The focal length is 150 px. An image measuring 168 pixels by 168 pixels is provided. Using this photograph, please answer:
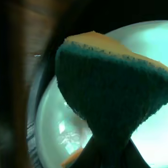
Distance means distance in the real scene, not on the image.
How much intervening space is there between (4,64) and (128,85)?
10.7 centimetres

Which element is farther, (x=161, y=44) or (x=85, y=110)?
(x=161, y=44)

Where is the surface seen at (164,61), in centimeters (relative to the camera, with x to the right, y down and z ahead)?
(7.2, -2.0, 12.7)

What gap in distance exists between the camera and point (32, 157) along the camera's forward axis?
165 mm

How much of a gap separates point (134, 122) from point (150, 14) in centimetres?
9.2

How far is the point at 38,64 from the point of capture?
0.13 meters

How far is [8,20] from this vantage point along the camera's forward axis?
0.12 meters

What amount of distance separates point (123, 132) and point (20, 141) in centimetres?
12.5

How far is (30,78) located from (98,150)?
0.294 ft

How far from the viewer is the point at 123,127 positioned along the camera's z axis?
2.59 inches

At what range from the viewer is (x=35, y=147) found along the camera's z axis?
16.0cm

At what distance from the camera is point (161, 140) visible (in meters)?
0.16

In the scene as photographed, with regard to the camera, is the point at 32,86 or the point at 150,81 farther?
the point at 32,86

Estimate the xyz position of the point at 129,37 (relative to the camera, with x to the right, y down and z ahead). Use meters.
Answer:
(0.037, -0.038, 0.120)

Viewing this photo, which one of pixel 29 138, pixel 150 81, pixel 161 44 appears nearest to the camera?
pixel 150 81

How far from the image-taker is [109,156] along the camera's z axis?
7.1 cm

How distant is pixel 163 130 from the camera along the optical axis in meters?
0.15
